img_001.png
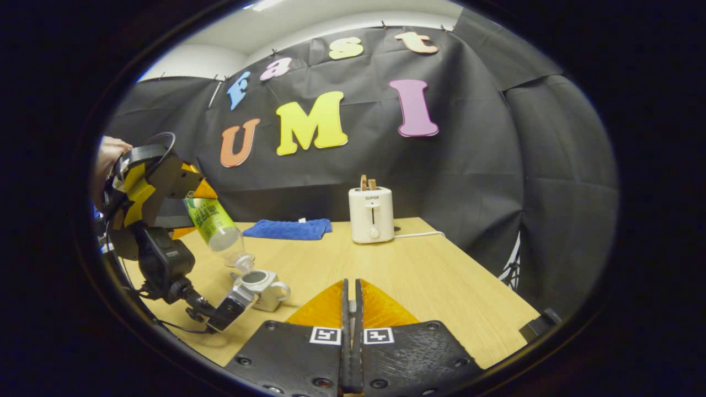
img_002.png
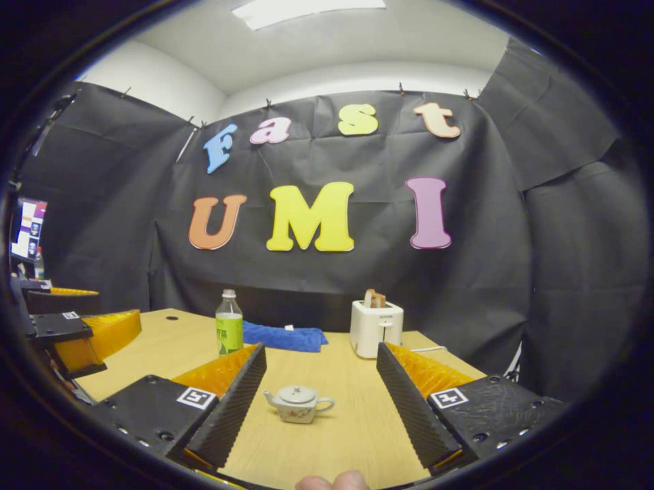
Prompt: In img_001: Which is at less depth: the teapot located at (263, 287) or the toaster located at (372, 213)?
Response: teapot

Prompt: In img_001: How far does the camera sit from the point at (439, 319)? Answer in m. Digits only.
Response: 0.161

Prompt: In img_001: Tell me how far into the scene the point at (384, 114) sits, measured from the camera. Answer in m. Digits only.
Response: 0.605

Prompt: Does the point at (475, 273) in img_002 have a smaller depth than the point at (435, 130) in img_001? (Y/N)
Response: N

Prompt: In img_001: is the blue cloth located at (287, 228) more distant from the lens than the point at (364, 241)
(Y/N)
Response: Y

